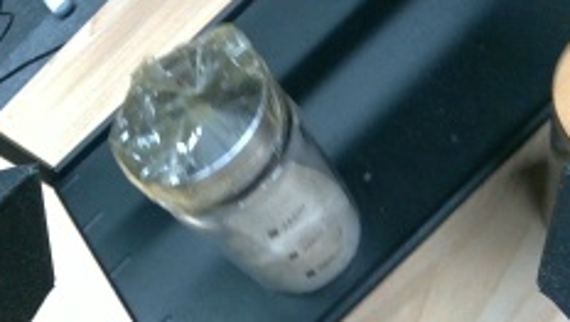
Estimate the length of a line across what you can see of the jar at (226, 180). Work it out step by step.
Actual size: about 5.1 cm
Endpoints: (176, 216), (302, 126)
Apparent size = sqrt((302 - 176)^2 + (216 - 126)^2) = 155 px
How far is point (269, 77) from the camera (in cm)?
16.2
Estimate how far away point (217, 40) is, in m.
0.168
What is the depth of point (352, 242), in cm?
23.0
